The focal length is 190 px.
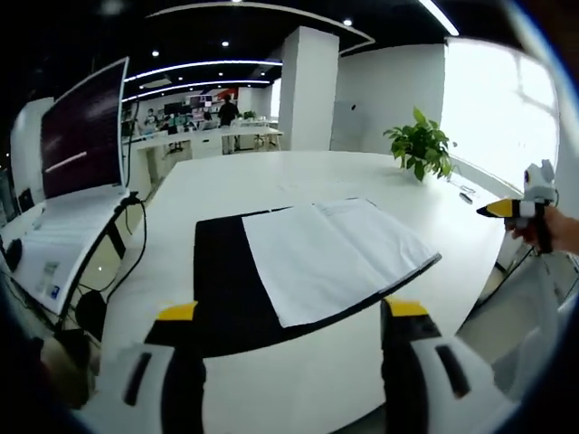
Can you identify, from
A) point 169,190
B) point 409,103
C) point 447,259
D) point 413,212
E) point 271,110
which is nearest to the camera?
point 447,259

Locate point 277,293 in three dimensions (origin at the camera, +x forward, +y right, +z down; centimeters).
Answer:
(26.6, -2.1, 11.4)

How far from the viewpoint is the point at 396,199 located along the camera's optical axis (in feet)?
1.962

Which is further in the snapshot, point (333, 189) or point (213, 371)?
point (333, 189)

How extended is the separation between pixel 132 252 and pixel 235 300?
0.277 m

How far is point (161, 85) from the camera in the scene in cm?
401.4

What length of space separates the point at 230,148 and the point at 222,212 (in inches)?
177.93

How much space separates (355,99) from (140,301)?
3.917 meters

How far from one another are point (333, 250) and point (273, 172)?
50.5cm

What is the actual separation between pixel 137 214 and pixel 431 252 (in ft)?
7.980

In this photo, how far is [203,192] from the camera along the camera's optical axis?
0.574 m

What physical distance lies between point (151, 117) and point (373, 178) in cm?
633.4

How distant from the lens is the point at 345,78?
10.083ft

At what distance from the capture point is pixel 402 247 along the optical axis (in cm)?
34.7

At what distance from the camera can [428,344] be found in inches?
1.86

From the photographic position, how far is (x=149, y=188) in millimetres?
2163

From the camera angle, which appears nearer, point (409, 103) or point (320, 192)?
point (320, 192)

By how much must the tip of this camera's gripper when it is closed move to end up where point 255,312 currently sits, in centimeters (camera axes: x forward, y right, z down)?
(12.2, -5.4, 7.4)

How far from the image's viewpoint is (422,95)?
1810 millimetres

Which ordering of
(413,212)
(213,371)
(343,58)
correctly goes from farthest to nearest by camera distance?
(343,58) → (413,212) → (213,371)

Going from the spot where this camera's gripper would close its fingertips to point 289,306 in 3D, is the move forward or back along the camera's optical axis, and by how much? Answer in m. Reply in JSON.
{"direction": "forward", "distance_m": 0.131}

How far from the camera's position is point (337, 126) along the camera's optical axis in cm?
350.9

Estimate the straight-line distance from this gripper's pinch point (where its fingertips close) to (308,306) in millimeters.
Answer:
148

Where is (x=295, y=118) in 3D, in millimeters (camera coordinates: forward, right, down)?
(2641, 56, -1495)

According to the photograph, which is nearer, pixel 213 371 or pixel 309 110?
pixel 213 371

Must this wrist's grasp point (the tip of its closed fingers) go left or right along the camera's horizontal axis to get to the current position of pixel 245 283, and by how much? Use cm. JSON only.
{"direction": "left", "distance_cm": 7.6}

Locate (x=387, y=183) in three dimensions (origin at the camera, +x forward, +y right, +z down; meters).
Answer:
(0.748, 0.418, -0.147)
